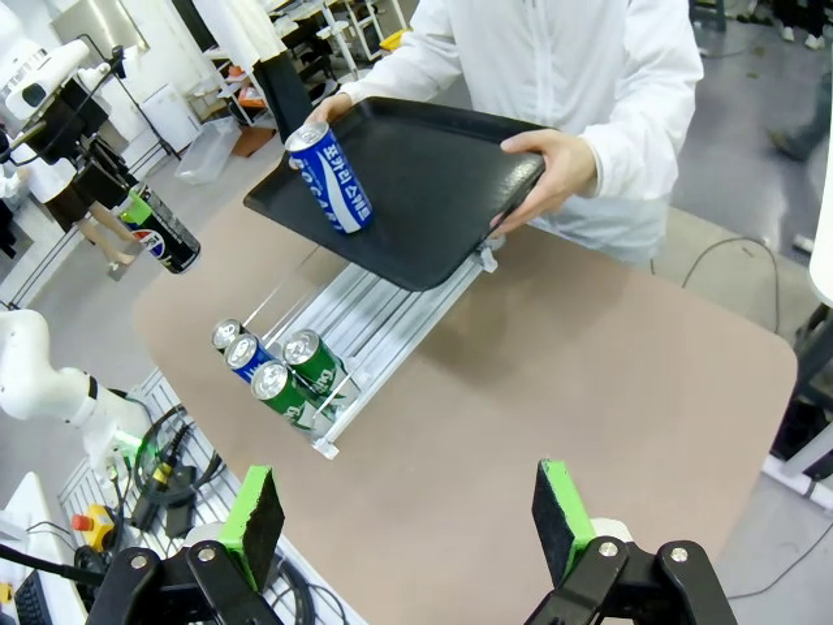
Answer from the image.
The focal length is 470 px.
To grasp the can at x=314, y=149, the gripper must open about 0.053 metres.
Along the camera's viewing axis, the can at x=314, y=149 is 0.479 metres out.
